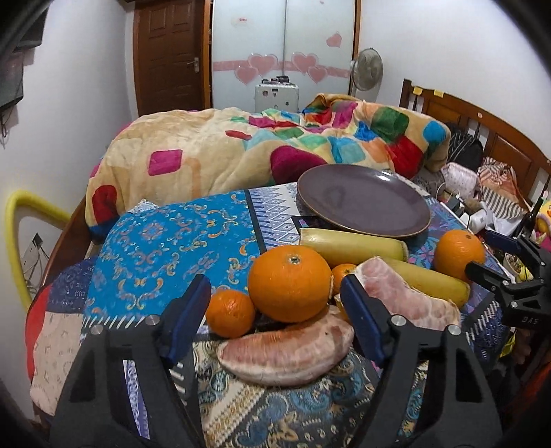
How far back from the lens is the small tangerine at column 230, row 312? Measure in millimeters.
134 mm.
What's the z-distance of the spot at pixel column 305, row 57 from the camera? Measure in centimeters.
160 cm.
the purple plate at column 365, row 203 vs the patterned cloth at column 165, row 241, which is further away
The purple plate.
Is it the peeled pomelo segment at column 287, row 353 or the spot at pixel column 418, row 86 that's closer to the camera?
The peeled pomelo segment at column 287, row 353.
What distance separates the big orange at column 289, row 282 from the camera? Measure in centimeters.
14 cm.
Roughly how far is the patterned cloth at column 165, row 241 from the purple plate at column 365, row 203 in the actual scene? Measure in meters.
0.26 m.
